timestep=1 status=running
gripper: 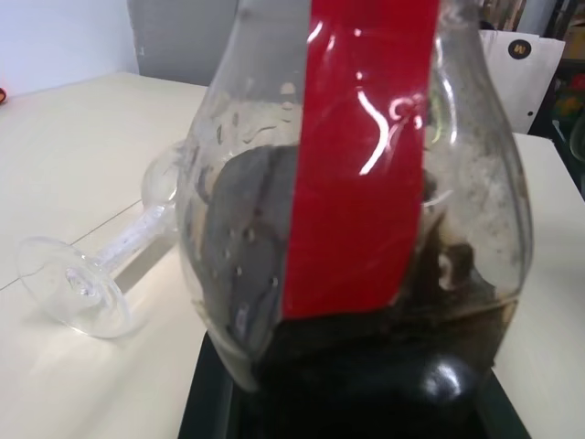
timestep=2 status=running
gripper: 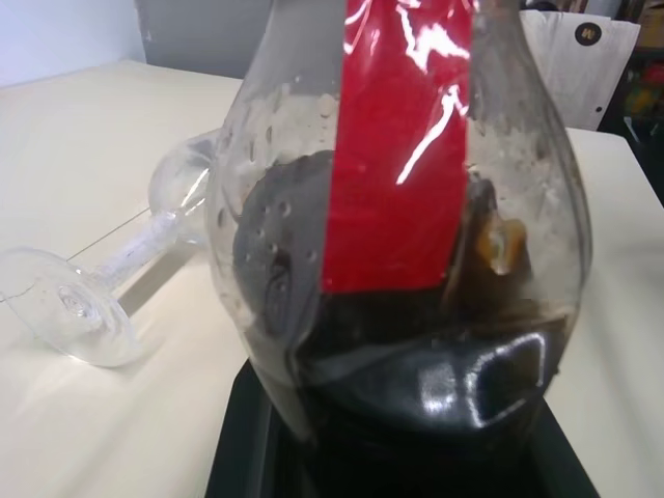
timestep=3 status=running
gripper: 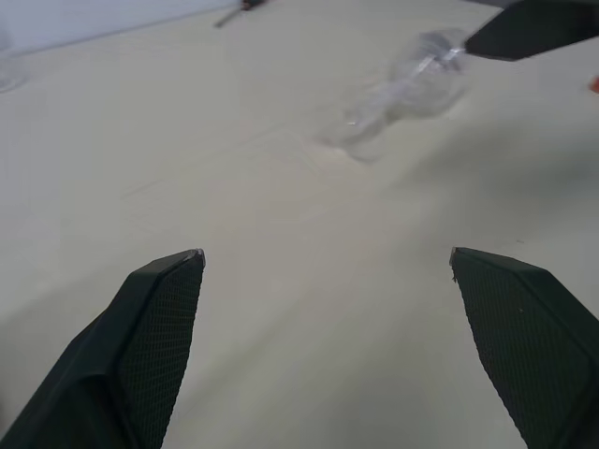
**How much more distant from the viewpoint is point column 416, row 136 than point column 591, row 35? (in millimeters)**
154mm

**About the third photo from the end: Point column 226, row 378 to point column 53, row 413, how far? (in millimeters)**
161mm

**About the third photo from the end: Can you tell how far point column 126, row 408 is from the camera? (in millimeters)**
175mm

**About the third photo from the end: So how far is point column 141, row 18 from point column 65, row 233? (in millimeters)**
666mm

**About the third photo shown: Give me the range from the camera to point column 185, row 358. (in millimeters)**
84mm

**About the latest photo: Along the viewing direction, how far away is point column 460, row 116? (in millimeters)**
359mm

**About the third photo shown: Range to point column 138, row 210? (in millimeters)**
278mm

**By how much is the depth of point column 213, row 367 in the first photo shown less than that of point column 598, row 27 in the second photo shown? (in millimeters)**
802mm

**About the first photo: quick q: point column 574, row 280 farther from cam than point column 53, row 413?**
Yes

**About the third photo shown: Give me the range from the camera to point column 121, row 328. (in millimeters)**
62mm

